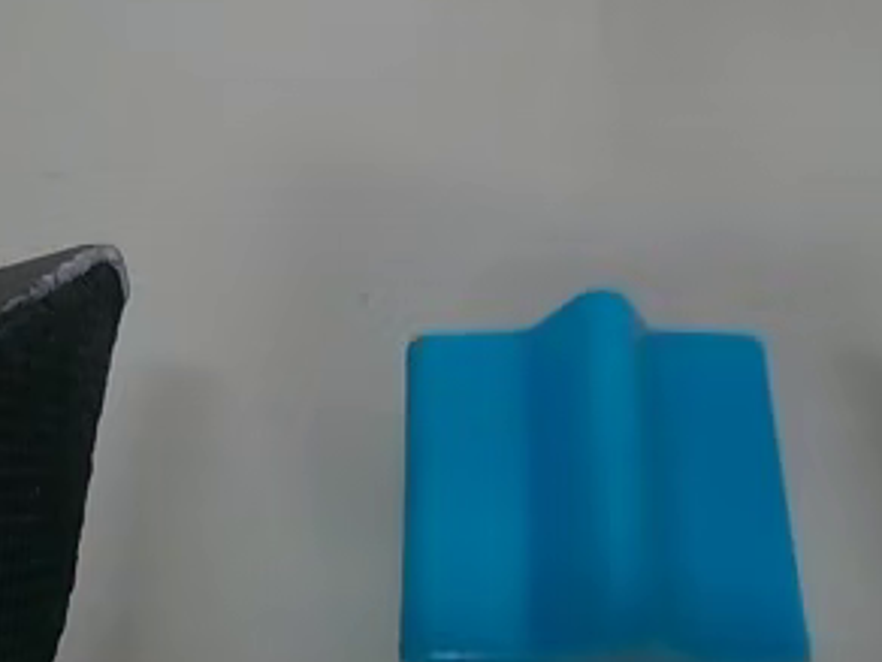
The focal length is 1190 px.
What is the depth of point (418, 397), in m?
0.10
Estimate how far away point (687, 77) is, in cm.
14.0
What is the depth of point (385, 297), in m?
0.13
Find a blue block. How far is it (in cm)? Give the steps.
Pixel: (593, 491)
Endpoints: (406, 491), (783, 491)
Apparent size = 783 - 406 = 377 px
Real size ≈ 3.0 cm
Distance = focal length × real size / apparent size = 1190 × 3.0 / 377 = 9.5 cm
